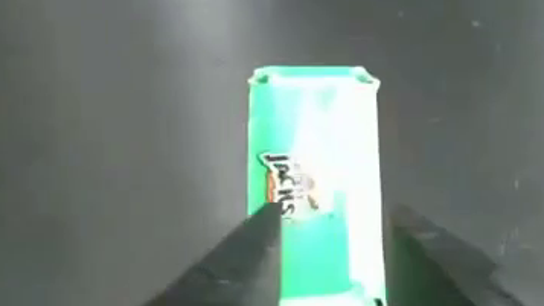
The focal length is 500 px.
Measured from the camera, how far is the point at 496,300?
64 millimetres

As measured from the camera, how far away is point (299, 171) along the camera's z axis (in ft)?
0.468

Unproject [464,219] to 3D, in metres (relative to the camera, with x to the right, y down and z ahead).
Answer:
(0.104, 0.036, 0.263)

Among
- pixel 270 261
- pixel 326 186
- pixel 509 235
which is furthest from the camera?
pixel 509 235

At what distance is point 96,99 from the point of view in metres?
0.286

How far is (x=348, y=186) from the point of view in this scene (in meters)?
0.142

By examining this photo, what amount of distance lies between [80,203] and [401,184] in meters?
0.174

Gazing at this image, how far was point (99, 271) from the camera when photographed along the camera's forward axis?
264 millimetres

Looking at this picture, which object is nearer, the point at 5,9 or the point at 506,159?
the point at 506,159

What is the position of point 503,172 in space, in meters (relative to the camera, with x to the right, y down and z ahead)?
(0.128, 0.011, 0.267)

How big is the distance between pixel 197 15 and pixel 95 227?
0.133 m

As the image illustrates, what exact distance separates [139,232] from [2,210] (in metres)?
0.076

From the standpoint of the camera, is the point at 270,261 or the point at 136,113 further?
the point at 136,113

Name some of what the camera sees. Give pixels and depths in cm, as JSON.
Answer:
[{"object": "green cereal box", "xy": [313, 184], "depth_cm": 14.2}]

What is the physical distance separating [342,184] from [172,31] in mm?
188

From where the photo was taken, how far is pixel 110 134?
281 mm

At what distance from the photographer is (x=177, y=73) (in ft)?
0.943

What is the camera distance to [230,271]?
2.94 inches
